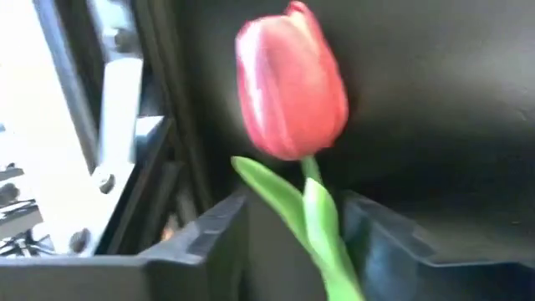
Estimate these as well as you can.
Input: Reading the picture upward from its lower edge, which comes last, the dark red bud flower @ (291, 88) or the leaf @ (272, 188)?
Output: The dark red bud flower
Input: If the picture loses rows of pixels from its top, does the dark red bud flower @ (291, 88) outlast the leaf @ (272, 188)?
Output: No
